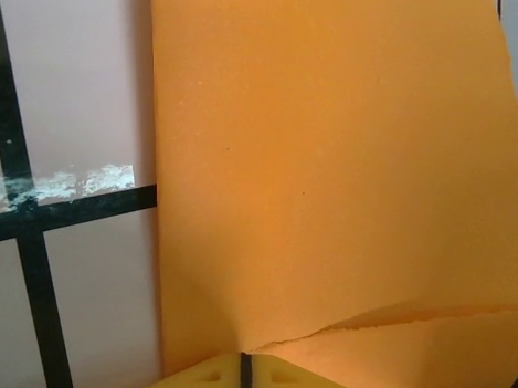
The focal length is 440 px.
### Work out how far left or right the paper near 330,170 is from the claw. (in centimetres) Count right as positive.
2.0

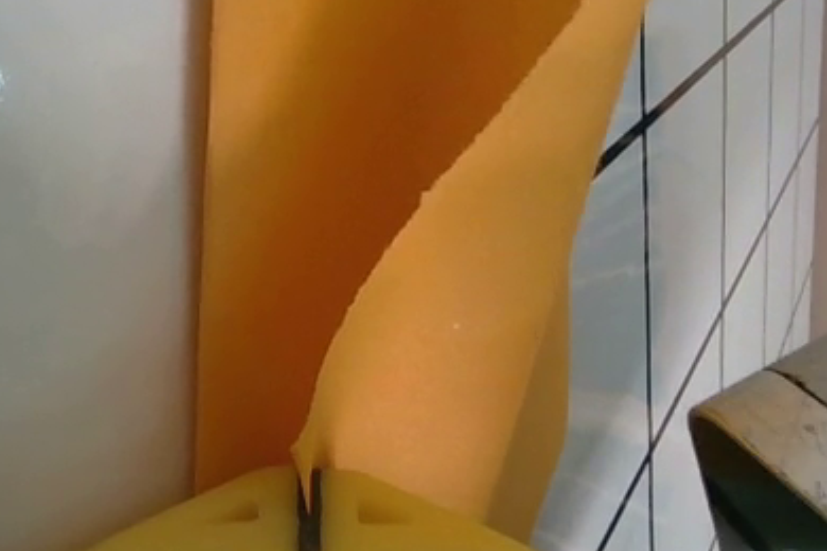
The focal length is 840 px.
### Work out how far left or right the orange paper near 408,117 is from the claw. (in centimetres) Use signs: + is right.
1.4

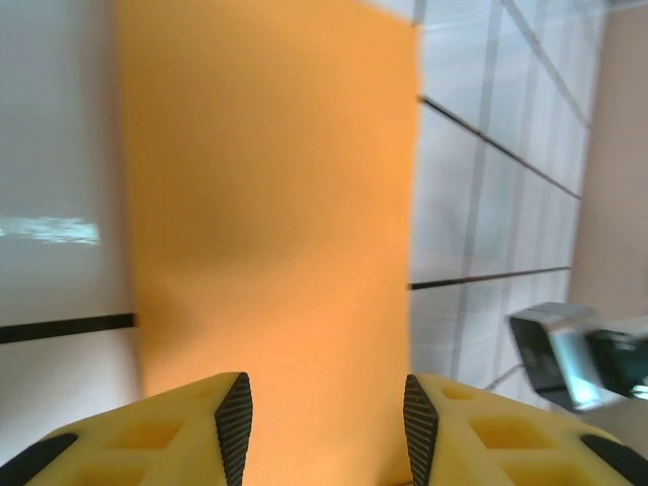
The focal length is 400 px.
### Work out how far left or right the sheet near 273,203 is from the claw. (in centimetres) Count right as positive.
-1.9

